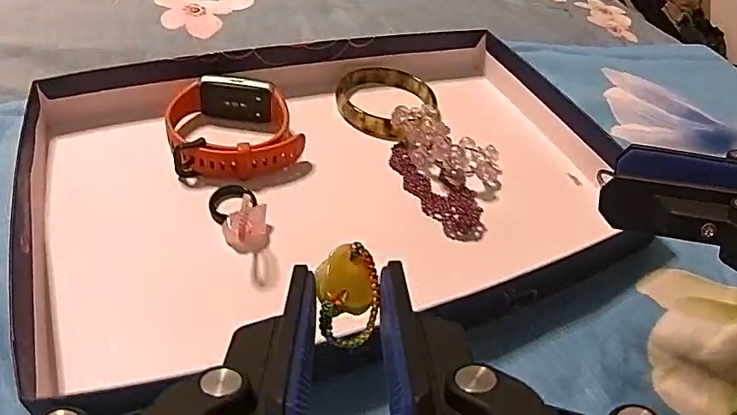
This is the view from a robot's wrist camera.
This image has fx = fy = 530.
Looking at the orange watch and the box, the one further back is the orange watch.
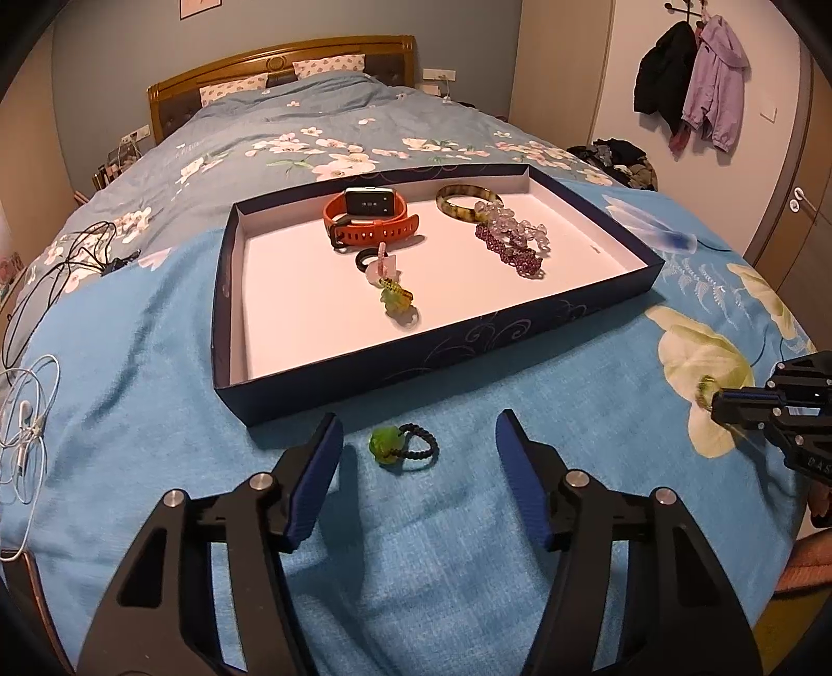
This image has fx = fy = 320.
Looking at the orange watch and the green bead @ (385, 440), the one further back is the orange watch.
